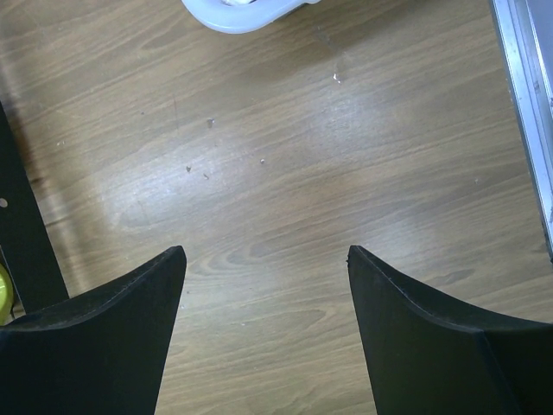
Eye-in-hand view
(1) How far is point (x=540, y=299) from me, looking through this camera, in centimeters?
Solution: 28.9 cm
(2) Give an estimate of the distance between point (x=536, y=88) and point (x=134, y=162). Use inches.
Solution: 14.4 in
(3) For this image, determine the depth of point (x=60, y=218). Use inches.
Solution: 13.8 in
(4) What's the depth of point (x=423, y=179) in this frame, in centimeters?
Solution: 28.9 cm
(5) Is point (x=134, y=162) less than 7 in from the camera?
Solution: No
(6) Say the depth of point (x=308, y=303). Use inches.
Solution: 12.7 in
